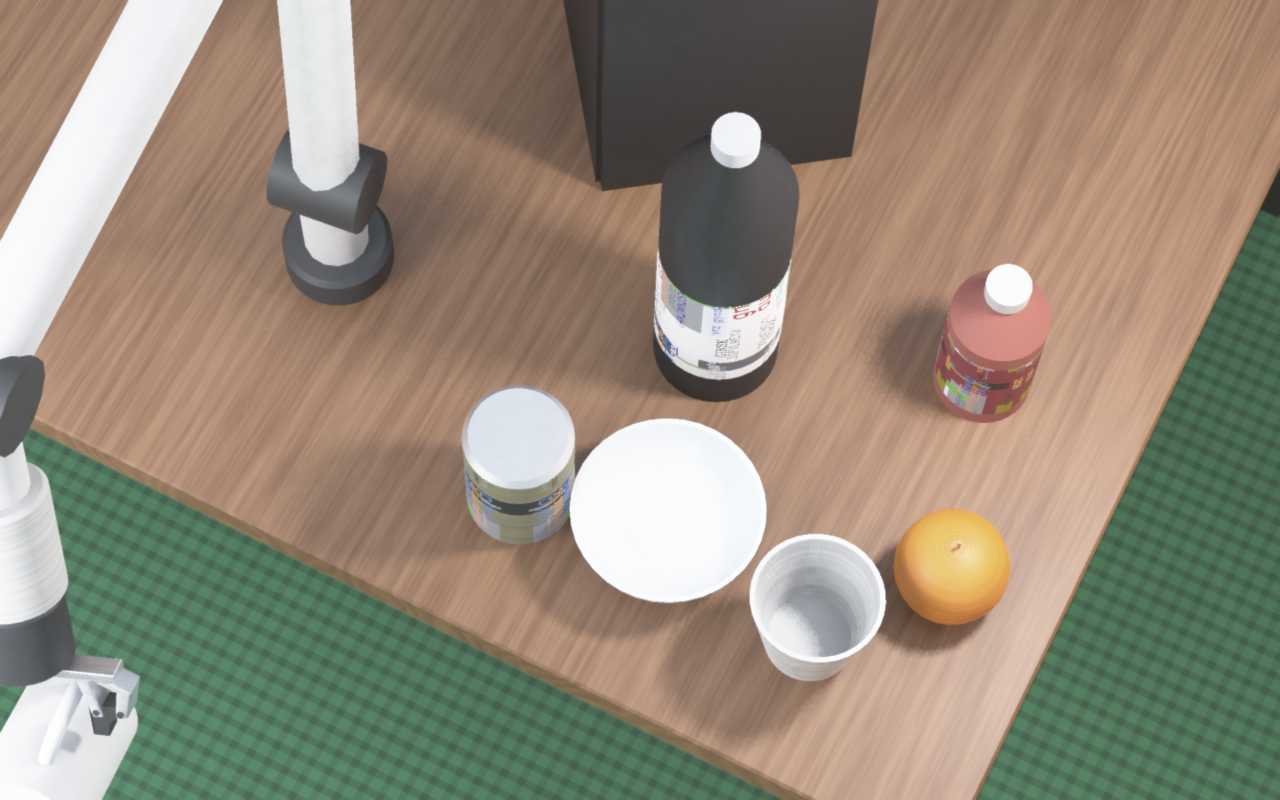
From the mug near (59, 746) to the bottle near (723, 261) it is 0.5 meters.
The distance between the lens and the mug near (59, 746) is 1.8 meters.
By my estimate, the spot at pixel (647, 71) is 2.1 meters from the camera.
Along the optical axis, the spot at pixel (620, 59) is offset behind the spot at pixel (7, 606) by 0.3 meters.
The depth of the bottle near (723, 261) is 2.0 meters.
Measured from the camera, the can near (519, 464) is 2.0 meters away.
The spot at pixel (361, 249) sits 2.2 meters from the camera.
